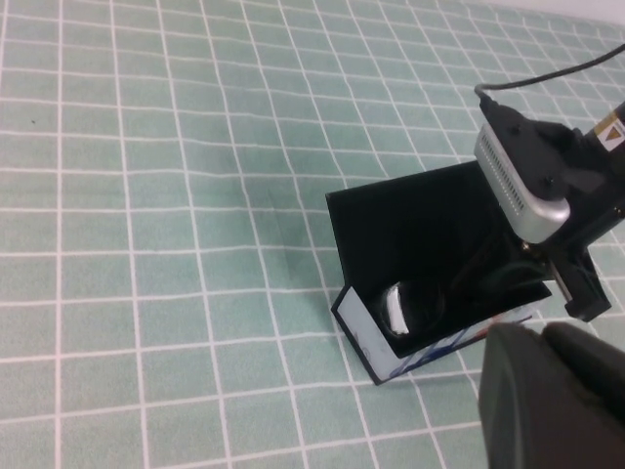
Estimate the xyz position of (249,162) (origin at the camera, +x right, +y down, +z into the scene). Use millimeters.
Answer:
(-54, -72, 529)

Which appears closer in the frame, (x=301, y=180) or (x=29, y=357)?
(x=29, y=357)

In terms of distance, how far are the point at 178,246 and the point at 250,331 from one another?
0.290 ft

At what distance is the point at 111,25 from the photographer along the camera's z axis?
596mm

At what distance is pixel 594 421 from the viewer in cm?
7.9

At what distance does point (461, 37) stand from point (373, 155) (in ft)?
1.001

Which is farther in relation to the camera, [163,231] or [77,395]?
[163,231]

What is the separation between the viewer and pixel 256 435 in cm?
37.8

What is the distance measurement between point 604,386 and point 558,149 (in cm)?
30.7

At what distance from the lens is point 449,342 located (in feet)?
1.396

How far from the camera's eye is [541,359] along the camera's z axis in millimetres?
95

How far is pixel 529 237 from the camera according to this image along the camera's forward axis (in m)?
0.366

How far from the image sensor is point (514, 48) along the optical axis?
2.640 feet

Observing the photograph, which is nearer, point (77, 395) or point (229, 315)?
point (77, 395)

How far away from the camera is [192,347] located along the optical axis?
40.2cm

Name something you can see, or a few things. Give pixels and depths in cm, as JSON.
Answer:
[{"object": "case", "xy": [410, 216], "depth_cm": 42.2}]

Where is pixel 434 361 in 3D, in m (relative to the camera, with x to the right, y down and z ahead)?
(0.095, 0.090, 0.452)

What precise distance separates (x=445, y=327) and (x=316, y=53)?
382mm
